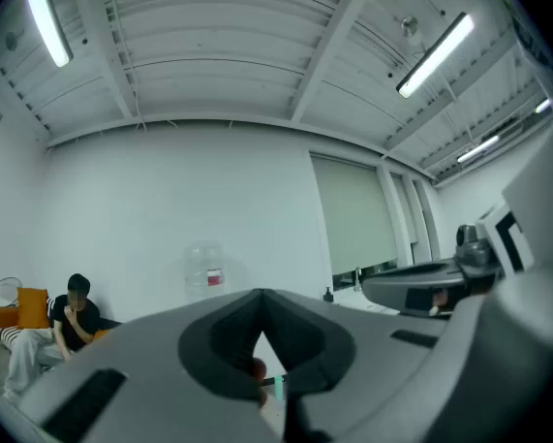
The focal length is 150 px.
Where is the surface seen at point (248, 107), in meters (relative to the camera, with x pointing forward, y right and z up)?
(1.417, -0.305, 1.336)

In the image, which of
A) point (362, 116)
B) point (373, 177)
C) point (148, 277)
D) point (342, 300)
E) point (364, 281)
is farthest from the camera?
point (373, 177)

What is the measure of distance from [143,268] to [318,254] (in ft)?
5.05

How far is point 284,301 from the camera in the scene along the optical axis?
8.4 centimetres

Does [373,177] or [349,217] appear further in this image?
[373,177]

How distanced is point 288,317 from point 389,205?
9.668ft

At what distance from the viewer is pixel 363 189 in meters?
2.15

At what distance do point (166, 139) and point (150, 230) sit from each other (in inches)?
40.17

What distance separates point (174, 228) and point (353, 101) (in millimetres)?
2515

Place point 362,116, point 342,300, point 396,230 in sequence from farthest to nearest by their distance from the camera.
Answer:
point 396,230
point 362,116
point 342,300

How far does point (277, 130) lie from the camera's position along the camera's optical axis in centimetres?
169.5

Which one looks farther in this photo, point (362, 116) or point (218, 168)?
point (362, 116)

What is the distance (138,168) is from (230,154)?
978 mm

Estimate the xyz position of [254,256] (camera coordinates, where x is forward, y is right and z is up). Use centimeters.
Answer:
(118.9, -18.3, -29.2)

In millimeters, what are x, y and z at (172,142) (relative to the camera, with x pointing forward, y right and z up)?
(1223, -1096, 857)

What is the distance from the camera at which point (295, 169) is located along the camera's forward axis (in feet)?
5.20

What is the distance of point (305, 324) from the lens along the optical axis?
0.06 metres

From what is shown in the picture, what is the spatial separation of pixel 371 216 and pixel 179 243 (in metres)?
2.45

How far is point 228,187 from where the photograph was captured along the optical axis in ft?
4.19

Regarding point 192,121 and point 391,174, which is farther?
point 391,174

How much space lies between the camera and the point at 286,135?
5.623ft

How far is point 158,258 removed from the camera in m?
0.94

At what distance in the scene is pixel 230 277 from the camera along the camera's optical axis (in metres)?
1.08
